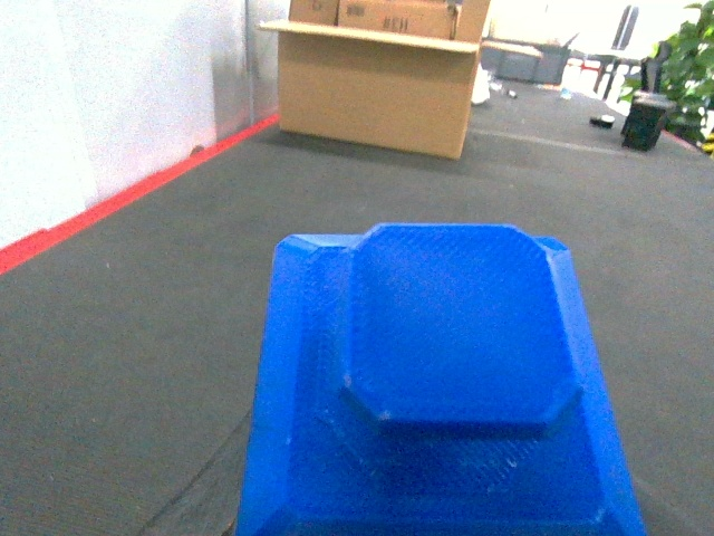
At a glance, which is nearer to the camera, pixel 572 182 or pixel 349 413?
pixel 349 413

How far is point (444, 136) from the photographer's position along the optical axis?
106.2 centimetres

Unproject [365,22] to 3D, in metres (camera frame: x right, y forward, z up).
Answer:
(-0.006, 1.013, 0.580)

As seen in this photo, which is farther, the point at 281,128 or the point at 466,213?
the point at 281,128

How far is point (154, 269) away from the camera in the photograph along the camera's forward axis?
0.552 m

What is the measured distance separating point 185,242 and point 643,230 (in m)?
0.788

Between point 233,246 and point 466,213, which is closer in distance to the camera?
point 233,246

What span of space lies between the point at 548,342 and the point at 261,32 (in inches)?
51.80

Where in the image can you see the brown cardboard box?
(379, 73)

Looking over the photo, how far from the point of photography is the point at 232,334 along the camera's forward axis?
46.0 cm

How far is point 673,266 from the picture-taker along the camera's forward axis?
705 millimetres

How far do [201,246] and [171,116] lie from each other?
0.393m

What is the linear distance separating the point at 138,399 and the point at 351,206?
1.621 ft

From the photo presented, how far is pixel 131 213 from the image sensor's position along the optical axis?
67.3 cm

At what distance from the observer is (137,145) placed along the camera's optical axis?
0.779 m

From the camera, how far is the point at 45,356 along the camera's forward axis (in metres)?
0.409

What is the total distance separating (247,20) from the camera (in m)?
1.072

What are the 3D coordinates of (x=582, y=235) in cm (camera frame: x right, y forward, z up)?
(37.2, 77.9, 7.6)
